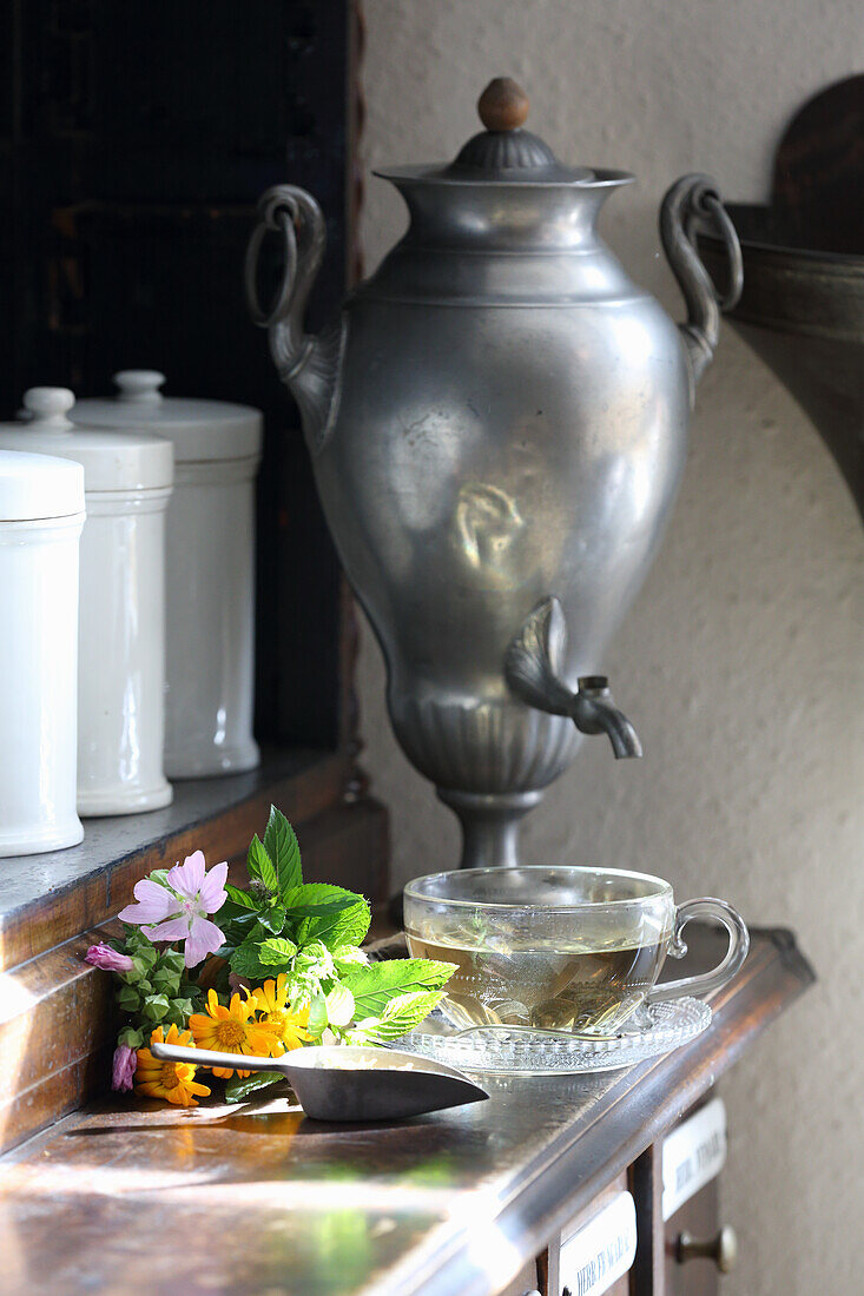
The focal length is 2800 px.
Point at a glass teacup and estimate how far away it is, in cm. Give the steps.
Location: (558, 944)
Edges: (408, 938), (745, 954)
Size in the image = sqrt((745 - 408)**2 + (954 - 938)**2) = 337 px
Real size ~ 12.9 cm
Depth = focal length * real size / size in the image = 2800 * 12.9 / 337 = 107.2 cm
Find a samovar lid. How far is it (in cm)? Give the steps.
Location: (500, 150)
Edges: (375, 172), (595, 172)
Size in the image = 595 - 375 = 220 px
Real size ~ 9.5 cm
Depth = focal length * real size / size in the image = 2800 * 9.5 / 220 = 120.9 cm
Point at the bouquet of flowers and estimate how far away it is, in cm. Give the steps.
Location: (249, 970)
Edges: (88, 961), (452, 964)
Size in the image = sqrt((452 - 88)**2 + (964 - 961)**2) = 364 px
Real size ~ 13.8 cm
Depth = focal length * real size / size in the image = 2800 * 13.8 / 364 = 106.2 cm
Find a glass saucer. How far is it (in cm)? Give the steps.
Location: (558, 1045)
Edges: (397, 1047), (708, 1024)
Size in the image = sqrt((708 - 397)**2 + (1047 - 1024)**2) = 312 px
Real size ~ 11.9 cm
Depth = focal length * real size / size in the image = 2800 * 11.9 / 312 = 106.8 cm
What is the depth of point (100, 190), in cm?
137.2
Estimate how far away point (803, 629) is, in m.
1.383
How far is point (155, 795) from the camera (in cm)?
121.7
